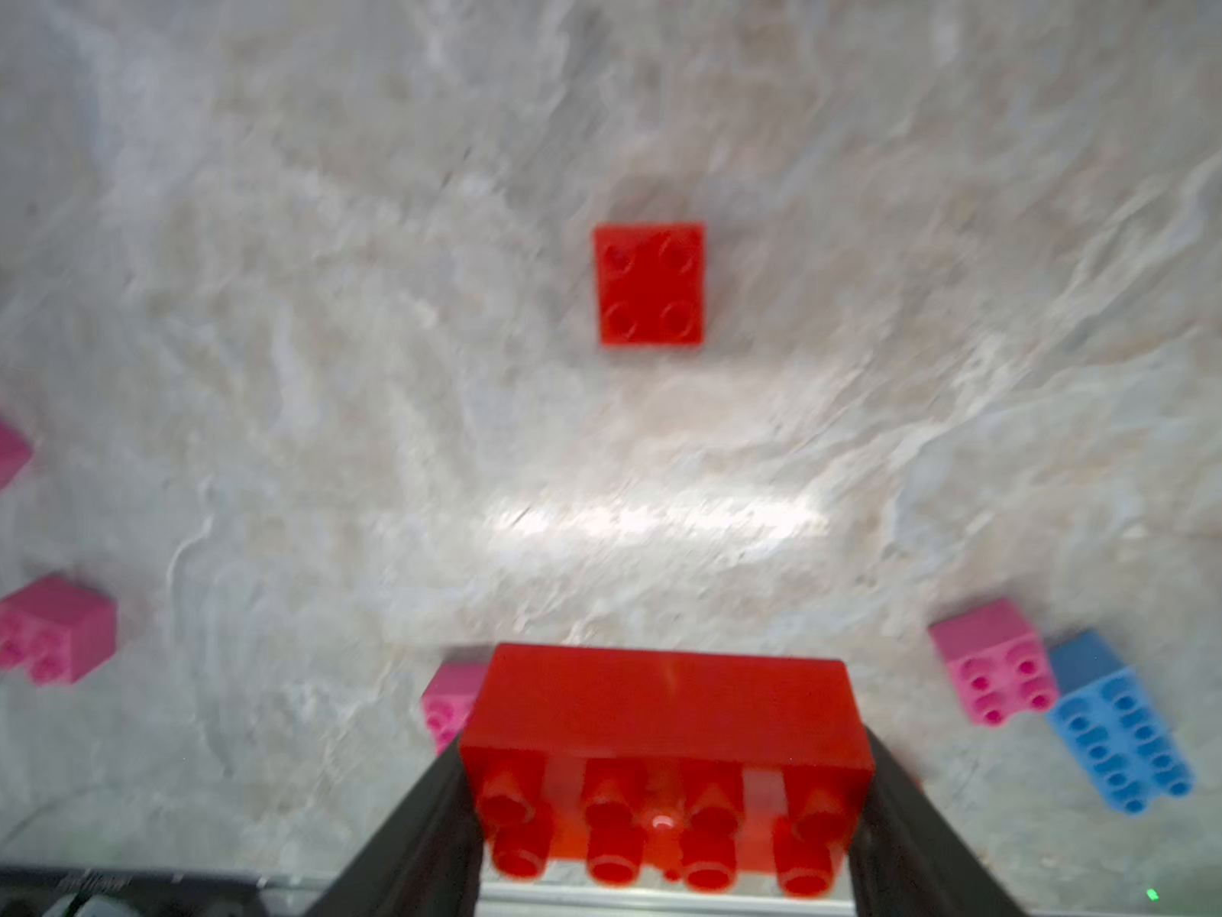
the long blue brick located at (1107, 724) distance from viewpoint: 19.2 centimetres
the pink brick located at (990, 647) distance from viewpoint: 18.3 centimetres
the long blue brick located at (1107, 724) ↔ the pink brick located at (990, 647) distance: 5.8 centimetres
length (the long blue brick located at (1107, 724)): 6.7 centimetres
